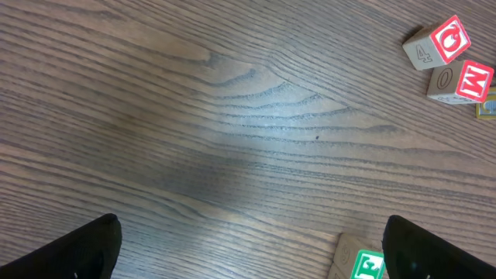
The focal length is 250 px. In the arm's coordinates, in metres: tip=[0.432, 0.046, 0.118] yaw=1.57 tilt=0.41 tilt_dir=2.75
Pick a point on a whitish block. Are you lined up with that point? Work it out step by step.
Whitish block: at (439, 42)
Where the gripper would land: (224, 167)
Offset right in the image: about 0.174 m
Offset up in the image: about 0.107 m
Image right, in the arm's axes = (cos(yaw), sin(yaw)) = (cos(1.57), sin(1.57)) = (0.001, 1.000)
Image up, in the arm's axes = (-sin(yaw), cos(yaw)) = (-1.000, 0.001)
Move = offset right * image right + offset up * image up = 0.174 * (0.001, 1.000) + 0.107 * (-1.000, 0.001) = (-0.107, 0.174) m
Goal = tip + move = (0.432, 0.046) + (-0.107, 0.174) = (0.325, 0.220) m
Length of the move = sqrt((-0.107)^2 + 0.174^2) = 0.204 m
Lined up (within 0.02 m)? 0.204 >= 0.02, so no
